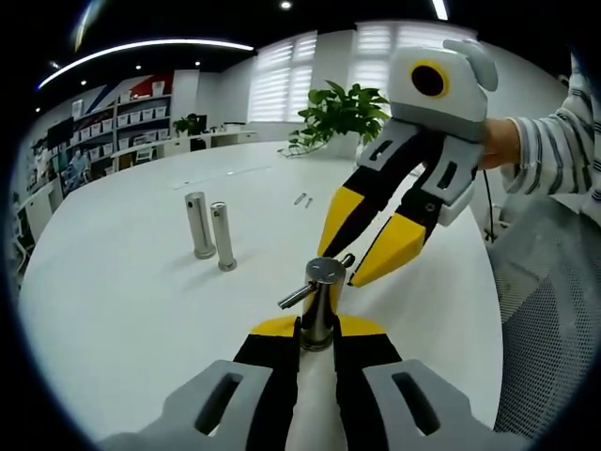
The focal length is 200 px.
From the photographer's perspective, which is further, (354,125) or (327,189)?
(354,125)

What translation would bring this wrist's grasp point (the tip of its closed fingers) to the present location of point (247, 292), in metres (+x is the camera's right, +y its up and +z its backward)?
(-0.059, 0.006, -0.038)

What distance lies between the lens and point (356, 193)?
0.409ft

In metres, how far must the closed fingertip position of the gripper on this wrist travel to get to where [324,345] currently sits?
0.019

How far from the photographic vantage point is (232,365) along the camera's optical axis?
0.055 meters

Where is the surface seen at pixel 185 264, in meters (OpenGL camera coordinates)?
(-0.129, -0.035, -0.169)

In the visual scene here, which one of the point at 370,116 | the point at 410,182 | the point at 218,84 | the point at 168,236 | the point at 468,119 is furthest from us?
the point at 218,84

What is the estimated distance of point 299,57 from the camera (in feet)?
7.870

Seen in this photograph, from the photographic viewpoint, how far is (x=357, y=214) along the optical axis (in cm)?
12.0

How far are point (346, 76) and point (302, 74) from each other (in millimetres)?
826

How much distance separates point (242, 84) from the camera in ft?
10.822

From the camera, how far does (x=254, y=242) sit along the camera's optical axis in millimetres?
216

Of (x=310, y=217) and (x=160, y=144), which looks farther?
(x=160, y=144)

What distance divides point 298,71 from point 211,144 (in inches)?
81.29

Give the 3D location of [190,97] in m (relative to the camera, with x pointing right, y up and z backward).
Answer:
(-2.908, 3.104, -3.227)

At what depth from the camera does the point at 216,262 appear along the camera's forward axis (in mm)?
180

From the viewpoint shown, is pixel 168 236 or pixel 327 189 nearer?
pixel 168 236

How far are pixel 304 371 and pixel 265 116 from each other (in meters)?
3.936

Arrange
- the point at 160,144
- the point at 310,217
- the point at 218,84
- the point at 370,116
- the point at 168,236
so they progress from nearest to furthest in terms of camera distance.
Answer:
the point at 168,236 → the point at 310,217 → the point at 370,116 → the point at 160,144 → the point at 218,84

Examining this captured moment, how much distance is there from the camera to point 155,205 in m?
0.272

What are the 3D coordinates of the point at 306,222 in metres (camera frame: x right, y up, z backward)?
(-0.010, 0.010, -0.273)

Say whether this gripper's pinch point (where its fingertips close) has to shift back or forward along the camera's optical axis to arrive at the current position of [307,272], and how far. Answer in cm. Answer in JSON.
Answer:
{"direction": "back", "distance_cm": 2.2}

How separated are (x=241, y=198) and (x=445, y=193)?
0.998ft

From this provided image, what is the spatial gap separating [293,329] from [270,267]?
10.2cm

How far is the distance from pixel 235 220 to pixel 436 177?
0.238 metres

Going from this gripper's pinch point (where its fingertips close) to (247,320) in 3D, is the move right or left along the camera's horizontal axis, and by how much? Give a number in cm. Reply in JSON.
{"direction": "left", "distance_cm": 5.2}

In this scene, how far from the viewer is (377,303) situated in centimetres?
15.8
